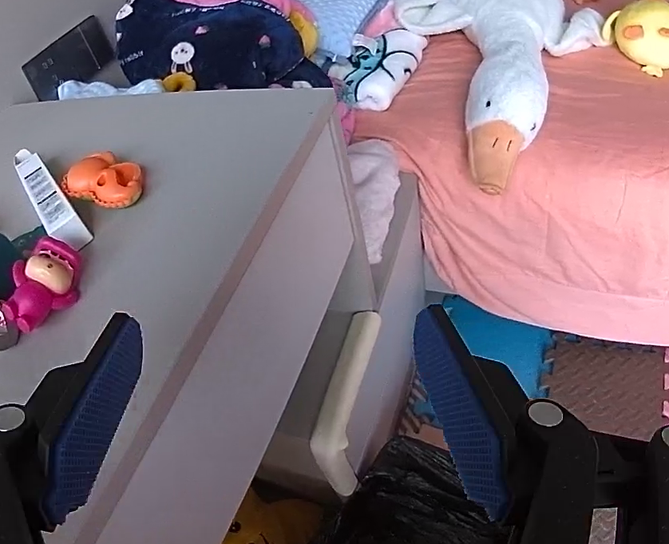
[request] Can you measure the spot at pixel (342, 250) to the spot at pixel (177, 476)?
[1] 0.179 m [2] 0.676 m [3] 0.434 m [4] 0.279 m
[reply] 4
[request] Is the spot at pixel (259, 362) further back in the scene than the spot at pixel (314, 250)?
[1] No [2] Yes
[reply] 1
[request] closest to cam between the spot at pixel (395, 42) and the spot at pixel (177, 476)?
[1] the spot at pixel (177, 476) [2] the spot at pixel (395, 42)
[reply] 1
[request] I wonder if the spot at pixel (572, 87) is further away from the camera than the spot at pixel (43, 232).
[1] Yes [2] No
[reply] 1
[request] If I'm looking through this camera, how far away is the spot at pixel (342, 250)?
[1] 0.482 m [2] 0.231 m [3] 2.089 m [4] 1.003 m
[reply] 1
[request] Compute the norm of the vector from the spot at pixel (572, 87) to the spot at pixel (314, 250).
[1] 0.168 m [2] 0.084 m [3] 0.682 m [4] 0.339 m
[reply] 3
